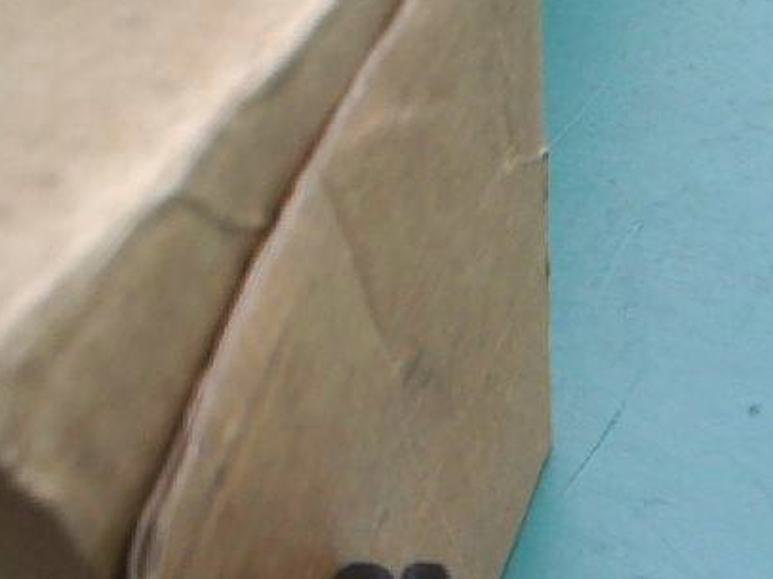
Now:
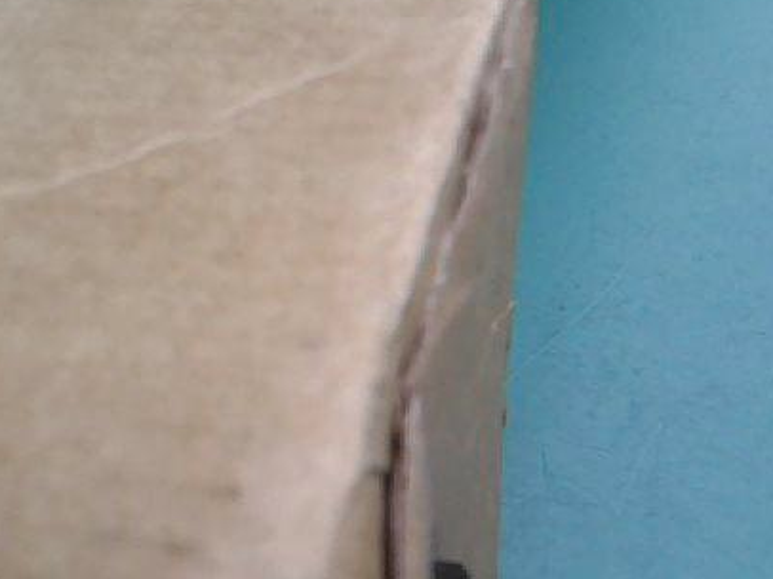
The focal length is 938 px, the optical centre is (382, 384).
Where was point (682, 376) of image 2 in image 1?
[656, 181]
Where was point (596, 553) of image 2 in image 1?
[576, 343]
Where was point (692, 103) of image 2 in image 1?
out of view
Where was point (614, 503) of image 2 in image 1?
[592, 299]
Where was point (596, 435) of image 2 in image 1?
[575, 240]
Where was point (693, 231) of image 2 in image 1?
[666, 49]
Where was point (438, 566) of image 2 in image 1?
on the gripper
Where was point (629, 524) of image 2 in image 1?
[607, 316]
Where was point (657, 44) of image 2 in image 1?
out of view
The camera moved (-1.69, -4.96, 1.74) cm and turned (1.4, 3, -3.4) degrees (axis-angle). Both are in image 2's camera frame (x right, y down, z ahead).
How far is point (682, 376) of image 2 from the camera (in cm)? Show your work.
In image 1: (656, 181)
Lens distortion: small
With the camera's turn undone = (656, 181) rotated by (-1.4, -3, 3.4) degrees = (613, 222)
Disparity in y = 222 − 376 = -154 px
Pixels from centre = 222 − 384 = -162 px
Depth = (focal length × move down − pixels from centre × move ahead) ÷ disparity = (938 × (-4.96) − (-162) × 1.74) ÷ (-154) = (-4652.48 − (-281.88)) ÷ (-154) = -4370.6 ÷ (-154) = 28.4 cm
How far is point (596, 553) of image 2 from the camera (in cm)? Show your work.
In image 1: (576, 343)
Lens distortion: small
With the camera's turn undone = (576, 343) rotated by (-1.4, -3, 3.4) degrees = (527, 376)
Disparity in y = 376 − 553 = -177 px
Pixels from centre = 376 − 384 = -8 px
Depth = (focal length × move down − pixels from centre × move ahead) ÷ disparity = (938 × (-4.96) − (-8) × 1.74) ÷ (-177) = (-4652.48 − (-13.92)) ÷ (-177) = -4638.56 ÷ (-177) = 26.2 cm
